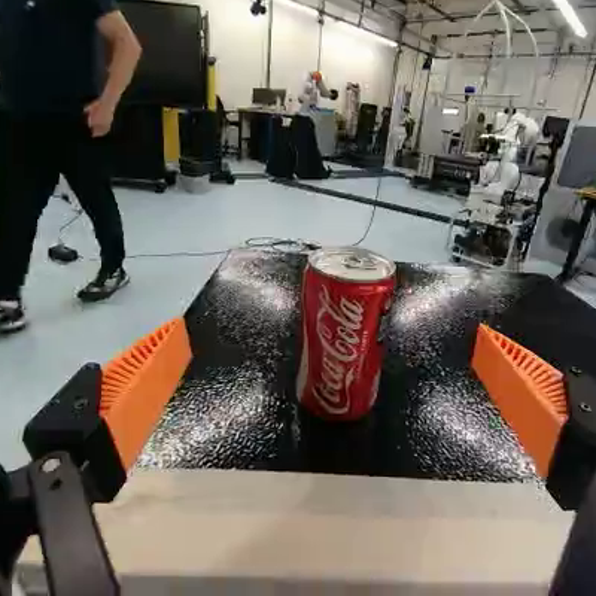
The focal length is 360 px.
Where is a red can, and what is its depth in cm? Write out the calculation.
Location: (349, 282)
Edges: (303, 327), (381, 340)
Size in the image = sqrt((381 - 303)^2 + (340 - 327)^2) = 79 px
Actual size ≈ 5.6 cm
Distance from the camera = focal length * actual size / size in the image = 360 * 5.6 / 79 = 25.5 cm
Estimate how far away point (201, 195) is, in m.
4.103
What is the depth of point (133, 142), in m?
3.857
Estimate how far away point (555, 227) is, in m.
3.137
